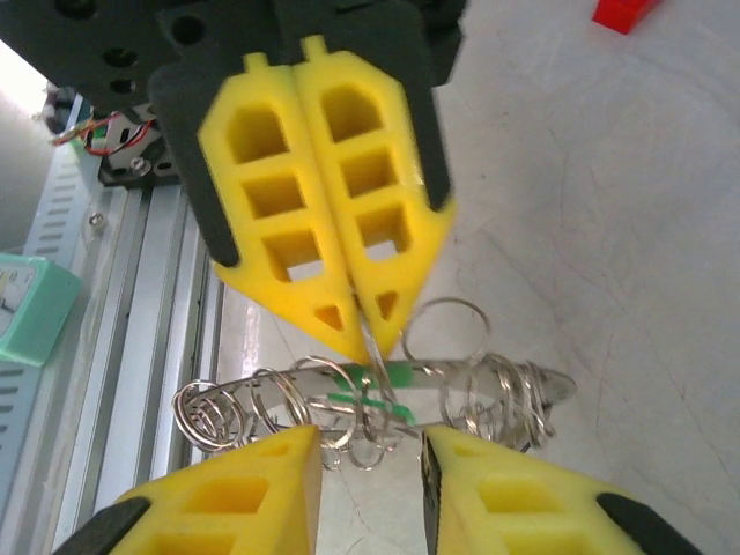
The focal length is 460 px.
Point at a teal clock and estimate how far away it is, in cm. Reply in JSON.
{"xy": [39, 291], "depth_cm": 26.7}
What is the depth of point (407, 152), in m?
0.089
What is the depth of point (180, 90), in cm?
8.2
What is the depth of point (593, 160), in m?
0.306
